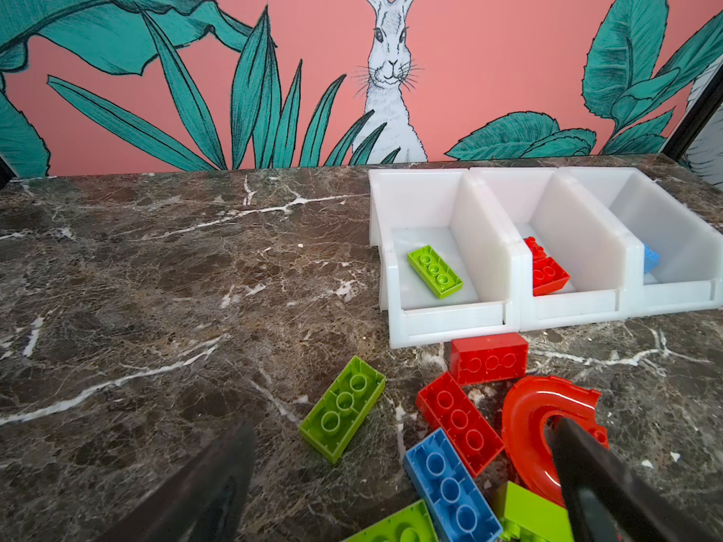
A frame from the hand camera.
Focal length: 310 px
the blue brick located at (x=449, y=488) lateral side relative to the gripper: right
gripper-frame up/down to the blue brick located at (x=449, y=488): down: 5.1 inches
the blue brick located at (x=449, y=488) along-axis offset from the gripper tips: 2.2 inches
